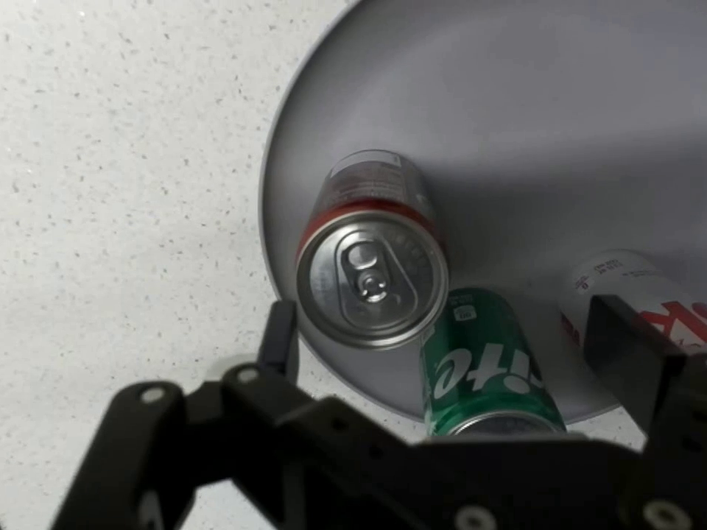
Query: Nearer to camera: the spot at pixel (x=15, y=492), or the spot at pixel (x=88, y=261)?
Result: spot at pixel (x=88, y=261)
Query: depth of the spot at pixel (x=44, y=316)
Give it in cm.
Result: 31.3
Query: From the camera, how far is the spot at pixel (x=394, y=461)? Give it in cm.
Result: 8.4
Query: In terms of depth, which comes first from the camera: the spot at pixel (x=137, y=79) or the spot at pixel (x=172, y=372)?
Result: spot at pixel (x=137, y=79)
